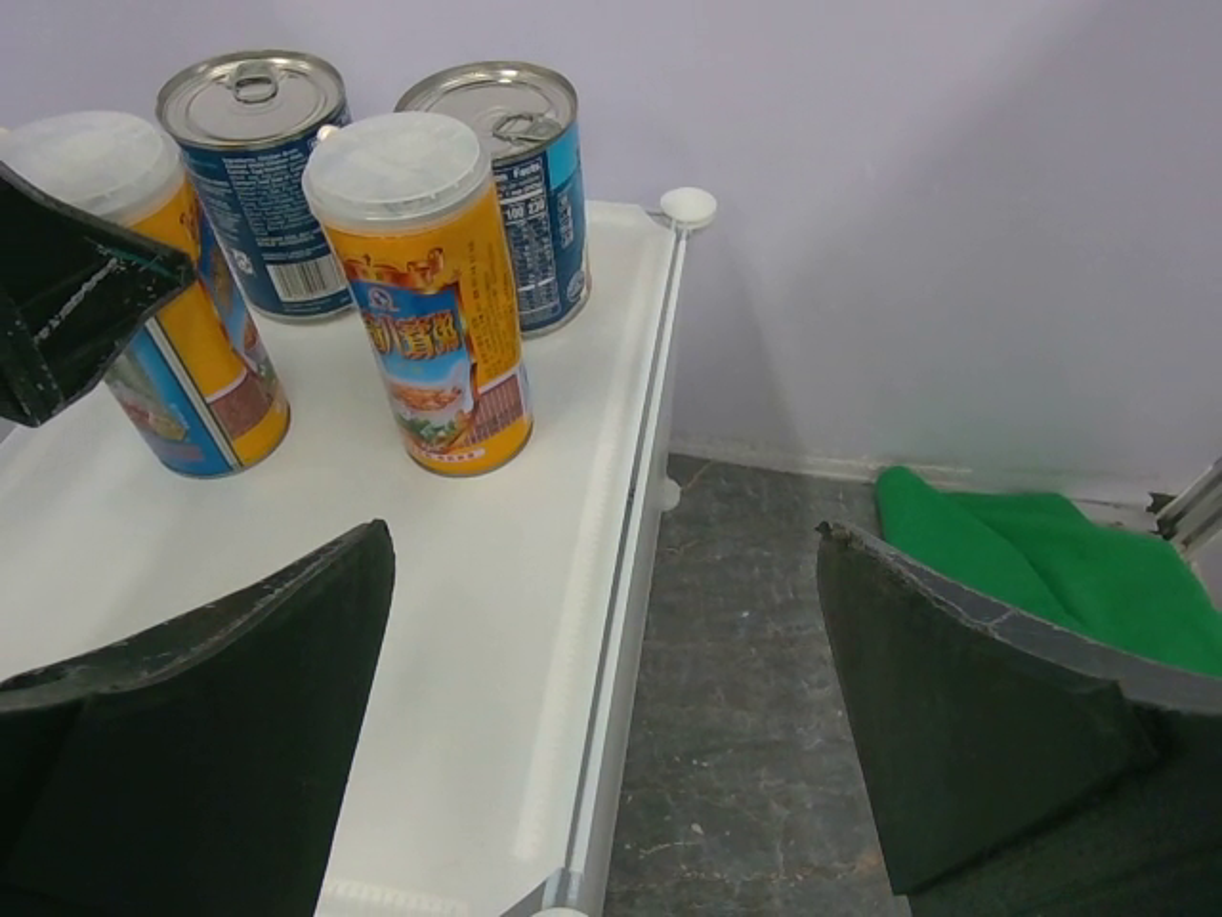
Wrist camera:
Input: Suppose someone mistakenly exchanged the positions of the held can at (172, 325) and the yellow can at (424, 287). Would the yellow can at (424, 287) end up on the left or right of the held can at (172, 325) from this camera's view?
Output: left
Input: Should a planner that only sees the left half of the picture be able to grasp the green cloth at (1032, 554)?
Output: no
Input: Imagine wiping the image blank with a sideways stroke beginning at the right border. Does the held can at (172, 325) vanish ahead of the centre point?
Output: no
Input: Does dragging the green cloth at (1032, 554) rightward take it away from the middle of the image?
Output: yes
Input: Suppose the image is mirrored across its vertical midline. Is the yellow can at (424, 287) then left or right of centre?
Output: right
